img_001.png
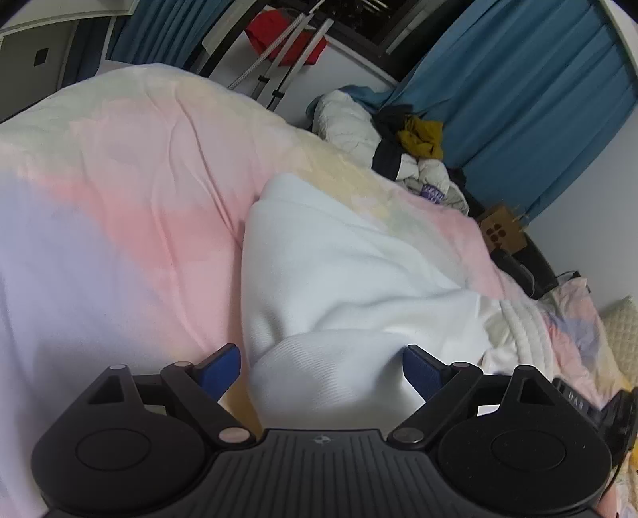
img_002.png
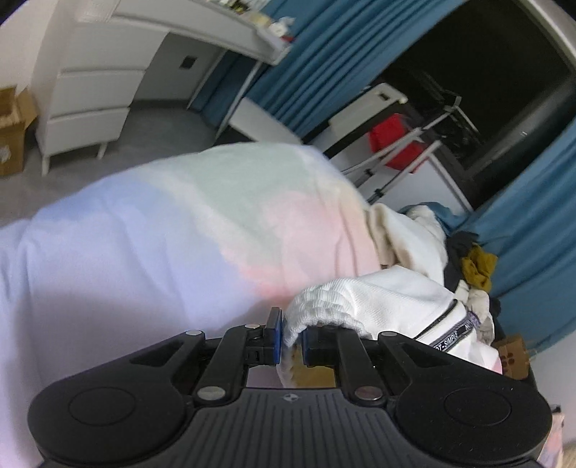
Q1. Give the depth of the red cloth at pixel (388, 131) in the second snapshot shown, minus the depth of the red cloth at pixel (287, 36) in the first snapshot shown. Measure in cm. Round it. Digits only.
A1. 25

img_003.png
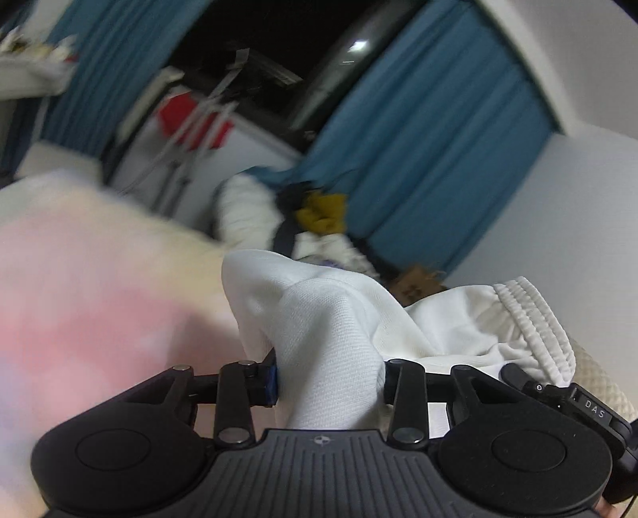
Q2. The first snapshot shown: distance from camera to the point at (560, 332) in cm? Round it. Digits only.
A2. 88

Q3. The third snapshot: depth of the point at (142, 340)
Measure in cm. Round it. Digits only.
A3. 35

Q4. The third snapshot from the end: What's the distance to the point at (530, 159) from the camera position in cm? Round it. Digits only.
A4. 150

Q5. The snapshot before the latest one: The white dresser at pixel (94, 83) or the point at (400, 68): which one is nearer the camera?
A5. white dresser at pixel (94, 83)

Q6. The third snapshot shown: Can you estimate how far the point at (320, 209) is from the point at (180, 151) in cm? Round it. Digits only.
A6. 80

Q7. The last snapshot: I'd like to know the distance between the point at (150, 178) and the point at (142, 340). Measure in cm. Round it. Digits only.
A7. 138

